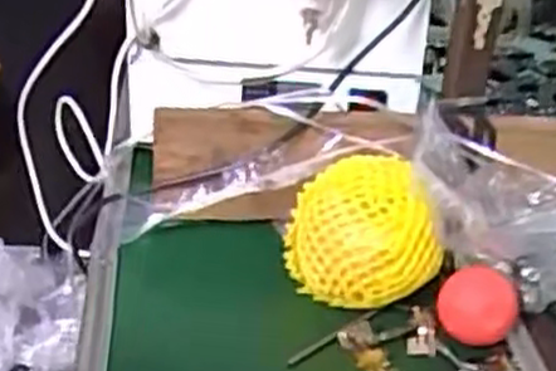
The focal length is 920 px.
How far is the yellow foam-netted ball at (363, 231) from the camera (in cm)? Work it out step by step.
Edge pixels: (282, 246), (444, 246)
True span ≈ 10.7 cm
Span in pixels = 444 − 282 = 162 px
Depth = focal length × true span ÷ span in pixels = 920 × 10.7 ÷ 162 = 60.8 cm
